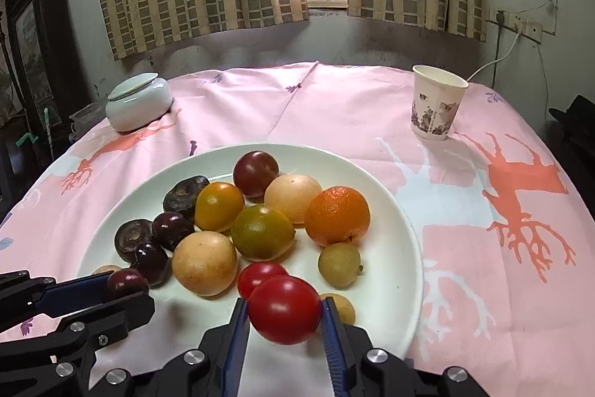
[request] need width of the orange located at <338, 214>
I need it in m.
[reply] about 0.044 m
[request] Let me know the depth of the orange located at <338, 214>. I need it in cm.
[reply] about 16.9 cm
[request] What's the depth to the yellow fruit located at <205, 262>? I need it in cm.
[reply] about 16.6 cm
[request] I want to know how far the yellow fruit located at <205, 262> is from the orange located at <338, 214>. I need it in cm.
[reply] about 8.9 cm
